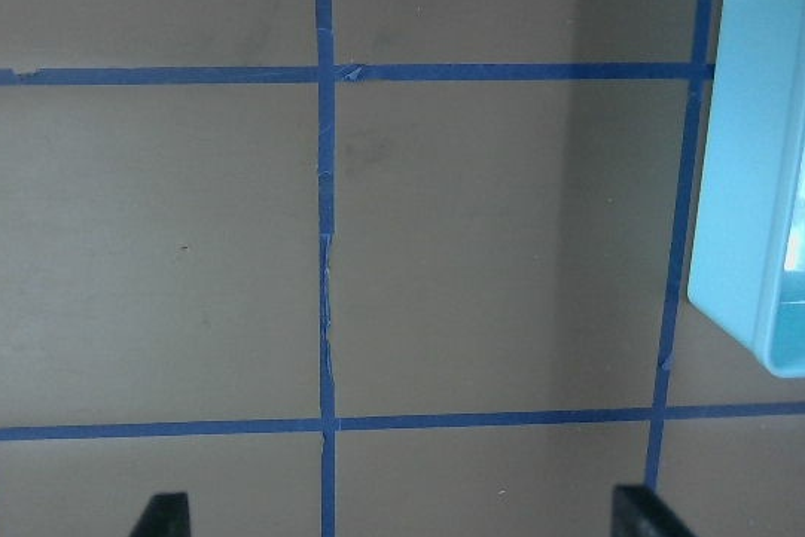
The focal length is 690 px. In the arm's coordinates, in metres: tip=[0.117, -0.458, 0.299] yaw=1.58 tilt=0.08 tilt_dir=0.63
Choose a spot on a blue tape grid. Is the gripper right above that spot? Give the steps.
Blue tape grid: pixel (328, 72)
Spot straight below the gripper: (341, 260)
Gap right in the picture ≈ -0.006 m
Gap up in the picture ≈ 0.121 m
Picture right, in the arm's axes = (cos(yaw), sin(yaw)) = (cos(1.58), sin(1.58)) = (-0.009, 1.000)
Picture up, in the arm's axes = (-sin(yaw), cos(yaw)) = (-1.000, -0.009)
Move = gap right * picture right + gap up * picture up = -0.006 * (-0.009, 1.000) + 0.121 * (-1.000, -0.009) = (-0.121, -0.007) m
Target = tip + move = (0.117, -0.458) + (-0.121, -0.007) = (-0.004, -0.465) m
Distance to move = sqrt((-0.121)^2 + (-0.007)^2) = 0.121 m
Lined up (within 0.02 m)? 0.121 >= 0.02, so no
